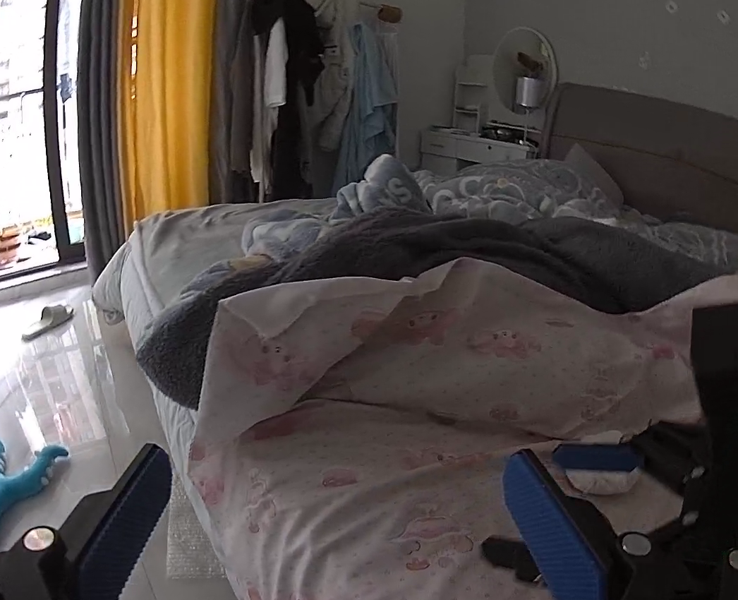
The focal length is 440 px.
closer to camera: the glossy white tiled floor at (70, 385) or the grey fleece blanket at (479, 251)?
grey fleece blanket

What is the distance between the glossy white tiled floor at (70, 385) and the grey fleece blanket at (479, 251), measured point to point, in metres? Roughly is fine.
1.20

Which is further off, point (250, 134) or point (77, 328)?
point (250, 134)

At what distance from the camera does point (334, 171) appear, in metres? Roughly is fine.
2.18

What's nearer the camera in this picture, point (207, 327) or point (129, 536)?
point (129, 536)

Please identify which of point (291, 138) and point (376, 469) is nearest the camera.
point (376, 469)

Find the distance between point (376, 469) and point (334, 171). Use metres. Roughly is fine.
2.02

